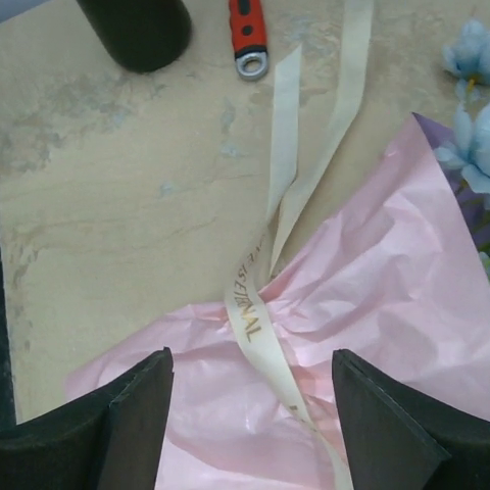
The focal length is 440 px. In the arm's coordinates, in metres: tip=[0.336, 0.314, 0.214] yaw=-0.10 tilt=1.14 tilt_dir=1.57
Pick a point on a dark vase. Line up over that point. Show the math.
Dark vase: pixel (141, 28)
Spot straight below the gripper: (295, 391)
Offset right in the picture ≈ -0.140 m
Offset up in the picture ≈ 0.342 m
Picture right, in the arm's axes = (cos(yaw), sin(yaw)) = (cos(-0.10), sin(-0.10)) = (0.995, -0.100)
Picture up, in the arm's axes = (-sin(yaw), cos(yaw)) = (0.100, 0.995)
Move = offset right × picture right + offset up × picture up = -0.140 × (0.995, -0.100) + 0.342 × (0.100, 0.995) = (-0.105, 0.354) m
New position = tip + move = (0.336, 0.314) + (-0.105, 0.354) = (0.231, 0.668) m
Distance to move = √((-0.105)² + 0.354²) = 0.369 m
Already lined up (within 0.02 m)? 0.369 ≥ 0.02, so no
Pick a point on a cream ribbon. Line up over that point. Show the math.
Cream ribbon: pixel (288, 194)
Spot straight below the gripper: (295, 391)
Offset right in the picture ≈ -0.009 m
Offset up in the picture ≈ 0.171 m
Picture right, in the arm's axes = (cos(yaw), sin(yaw)) = (cos(-0.10), sin(-0.10)) = (0.995, -0.100)
Picture up, in the arm's axes = (-sin(yaw), cos(yaw)) = (0.100, 0.995)
Move = offset right × picture right + offset up × picture up = -0.009 × (0.995, -0.100) + 0.171 × (0.100, 0.995) = (0.008, 0.171) m
New position = tip + move = (0.336, 0.314) + (0.008, 0.171) = (0.344, 0.485) m
Distance to move = √(0.008² + 0.171²) = 0.171 m
Already lined up (within 0.02 m)? 0.171 ≥ 0.02, so no
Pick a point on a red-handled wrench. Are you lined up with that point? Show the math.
Red-handled wrench: pixel (255, 30)
Spot straight below the gripper: (295, 391)
Offset right in the picture ≈ -0.034 m
Offset up in the picture ≈ 0.355 m
Picture right, in the arm's axes = (cos(yaw), sin(yaw)) = (cos(-0.10), sin(-0.10)) = (0.995, -0.100)
Picture up, in the arm's axes = (-sin(yaw), cos(yaw)) = (0.100, 0.995)
Move = offset right × picture right + offset up × picture up = -0.034 × (0.995, -0.100) + 0.355 × (0.100, 0.995) = (0.002, 0.357) m
New position = tip + move = (0.336, 0.314) + (0.002, 0.357) = (0.338, 0.671) m
Distance to move = √(0.002² + 0.357²) = 0.357 m
Lined up (within 0.02 m)? 0.357 ≥ 0.02, so no
